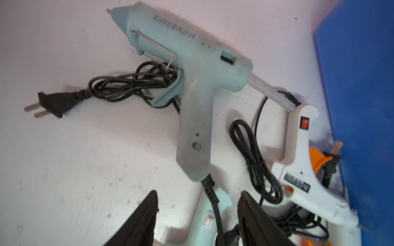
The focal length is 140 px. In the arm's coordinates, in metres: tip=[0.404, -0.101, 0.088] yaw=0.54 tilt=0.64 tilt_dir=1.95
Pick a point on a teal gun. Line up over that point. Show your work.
Teal gun: pixel (198, 64)
Where the gripper would land: (193, 183)
Error right in the picture ≈ 0.004 m
Error up in the picture ≈ 0.110 m
Picture right, in the arm's axes = (cos(yaw), sin(yaw)) = (cos(0.54), sin(0.54)) = (0.858, 0.514)
Picture up, in the arm's axes = (-sin(yaw), cos(yaw)) = (-0.514, 0.858)
Move = error right · picture right + error up · picture up = 0.004 · (0.858, 0.514) + 0.110 · (-0.514, 0.858) = (-0.053, 0.096) m
New position = tip + move = (0.404, -0.101) + (-0.053, 0.096) = (0.351, -0.005) m
Distance to move = √((-0.053)² + 0.096²) = 0.110 m
Lined up before moving (within 0.02 m)? 0.110 ≥ 0.02, so no
